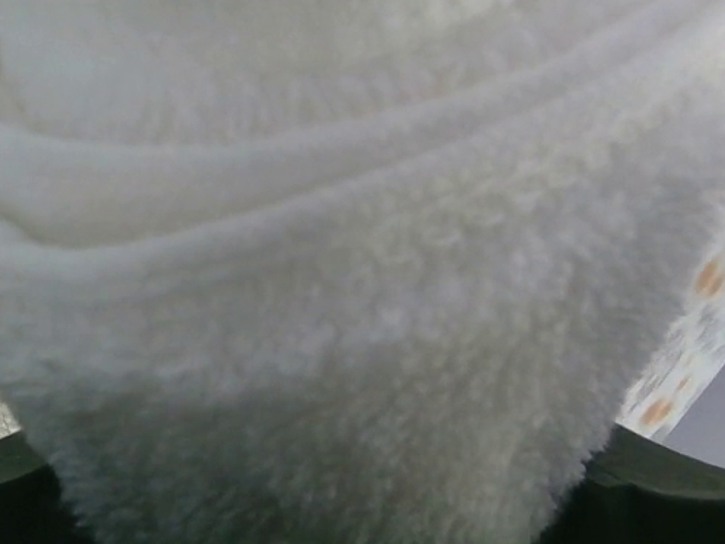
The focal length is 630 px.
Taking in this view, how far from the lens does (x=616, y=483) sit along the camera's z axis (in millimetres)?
65

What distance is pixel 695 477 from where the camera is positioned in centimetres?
6.9

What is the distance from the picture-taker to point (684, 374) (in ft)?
2.281

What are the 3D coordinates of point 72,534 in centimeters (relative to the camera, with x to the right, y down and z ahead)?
(-2.8, 2.5, 5.9)

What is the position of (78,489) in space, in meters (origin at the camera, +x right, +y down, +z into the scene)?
(-0.029, 0.022, 0.064)

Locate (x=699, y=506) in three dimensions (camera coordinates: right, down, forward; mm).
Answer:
(23, 16, 44)

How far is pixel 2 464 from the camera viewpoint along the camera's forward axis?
0.074 m

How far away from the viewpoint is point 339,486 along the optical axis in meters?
0.068

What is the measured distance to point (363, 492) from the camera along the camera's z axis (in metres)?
0.068

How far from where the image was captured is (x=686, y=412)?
2.630 feet

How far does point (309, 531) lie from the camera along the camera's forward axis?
69mm

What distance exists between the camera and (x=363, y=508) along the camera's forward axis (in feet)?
0.226
